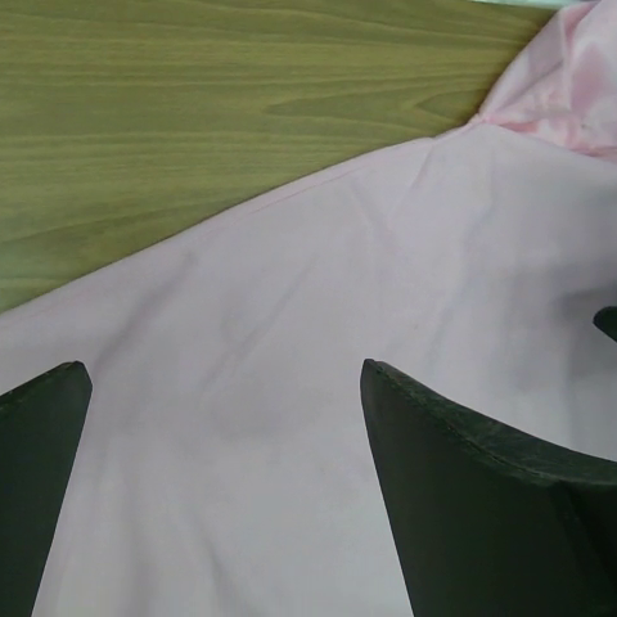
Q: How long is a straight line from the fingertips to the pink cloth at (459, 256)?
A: Approximately 8.9 in
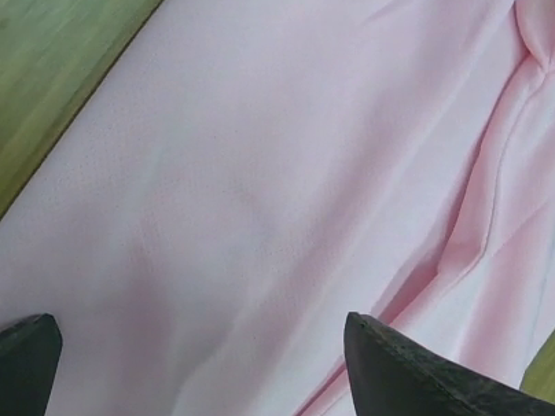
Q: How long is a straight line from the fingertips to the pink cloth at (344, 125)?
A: Approximately 3.2 in
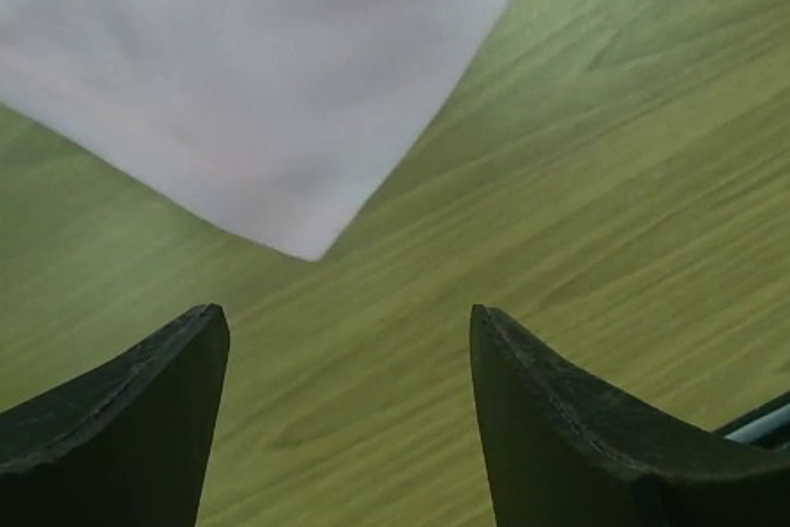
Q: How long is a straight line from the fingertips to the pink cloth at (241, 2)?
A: Approximately 3.8 in
